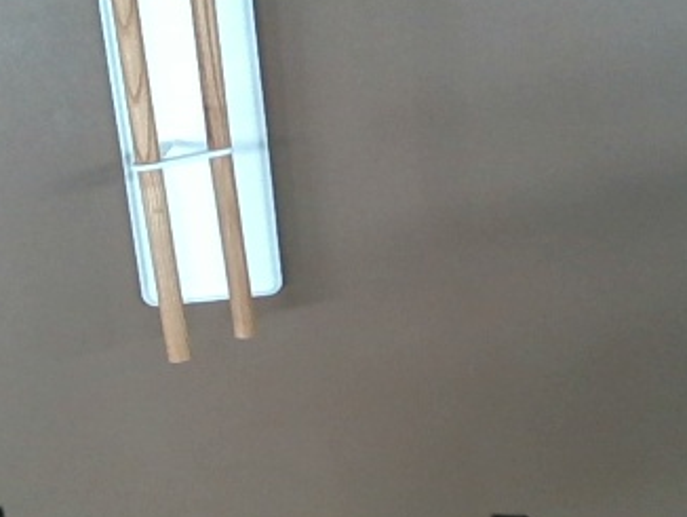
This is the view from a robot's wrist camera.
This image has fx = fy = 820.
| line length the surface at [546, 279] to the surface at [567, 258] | 22 millimetres |
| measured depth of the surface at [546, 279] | 637 millimetres |
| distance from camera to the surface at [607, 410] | 669 millimetres |
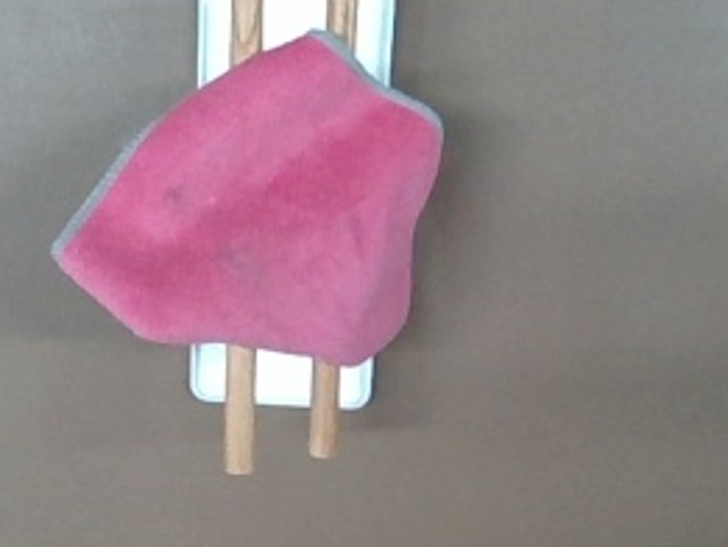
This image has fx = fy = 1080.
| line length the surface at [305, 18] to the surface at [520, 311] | 204 millimetres |
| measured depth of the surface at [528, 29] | 609 millimetres |
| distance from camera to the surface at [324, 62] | 483 millimetres |
